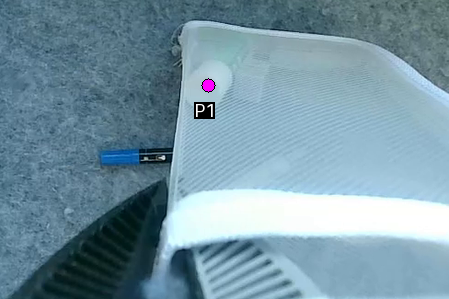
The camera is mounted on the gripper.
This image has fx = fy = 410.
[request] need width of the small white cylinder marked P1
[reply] about 2.5 cm
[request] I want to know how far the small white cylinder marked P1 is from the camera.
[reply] about 26.0 cm
